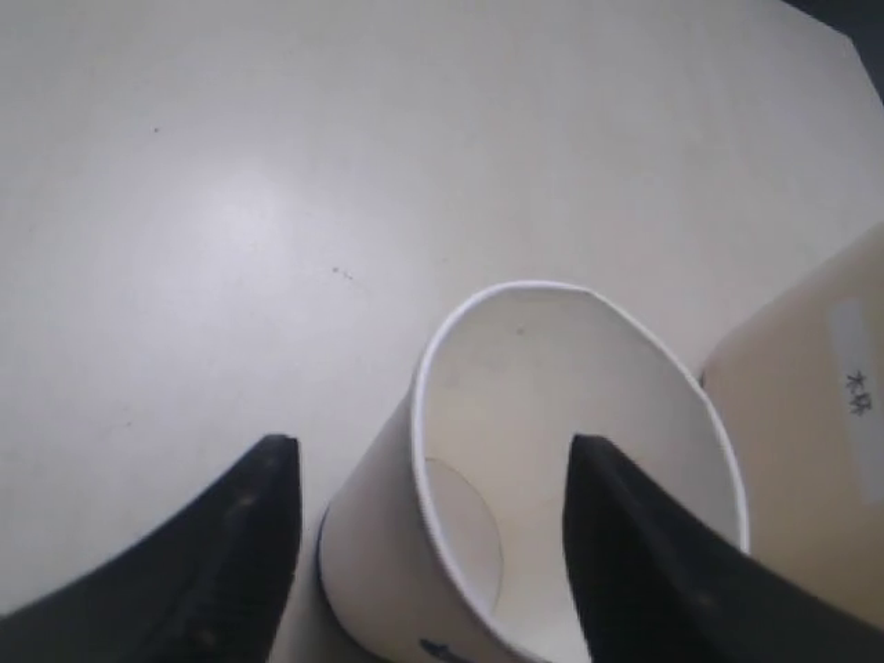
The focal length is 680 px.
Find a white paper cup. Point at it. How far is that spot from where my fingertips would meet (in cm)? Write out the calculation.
Where the fingertips would meet: pixel (437, 483), depth ≈ 12.0 cm
White paper cup: pixel (444, 560), depth ≈ 10.1 cm
Ahead = object depth − fingertip depth = 10.1 − 12.0 = -1.9 cm
Right of the fingertips ≈ 0.1 cm
Down from the fingertips ≈ 0.6 cm
Total distance = √(ahead² + right² + down²) = √((-1.9)² + 0.1² + 0.6²) = 2.0 cm
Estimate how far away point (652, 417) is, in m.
0.15
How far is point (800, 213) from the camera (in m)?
0.39
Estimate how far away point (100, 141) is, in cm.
21.3
